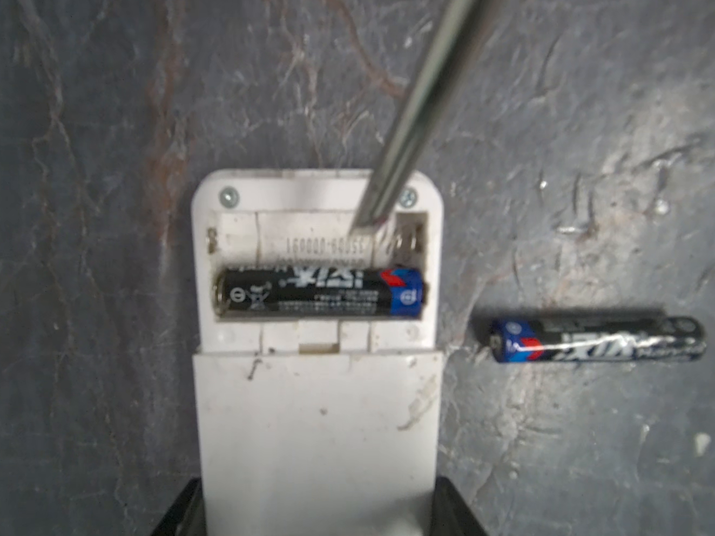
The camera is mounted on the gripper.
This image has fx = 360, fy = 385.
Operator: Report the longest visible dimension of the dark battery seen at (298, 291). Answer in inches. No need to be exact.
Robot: I'd say 2 in.
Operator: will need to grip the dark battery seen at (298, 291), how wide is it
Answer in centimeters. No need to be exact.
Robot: 1 cm wide.
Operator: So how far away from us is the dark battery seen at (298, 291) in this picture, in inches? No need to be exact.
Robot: Roughly 3 in from the viewpoint.
